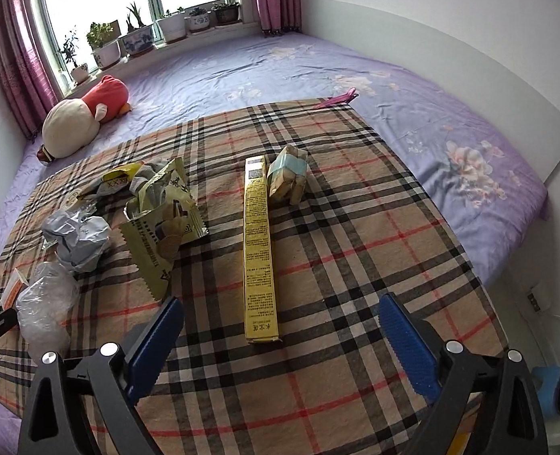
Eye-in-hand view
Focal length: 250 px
### Estimate how far from the lens the point at 295,312 is. Round it.
approx. 14cm

### Can you tell if the point at 261,53 is more than 81cm away from the camera?
yep

### What is the direct line distance between the point at 286,185 and the point at 273,309? Round it.
approx. 9cm

### From the camera's point of view, which is nearer: the point at 156,155 or the point at 340,99?
the point at 156,155

### If I'm looking through this camera, how far away is the point at 424,366? Round it.
approx. 6cm

### Determine whether the point at 273,309 is positioned farther from the camera than the point at 286,185.
nope

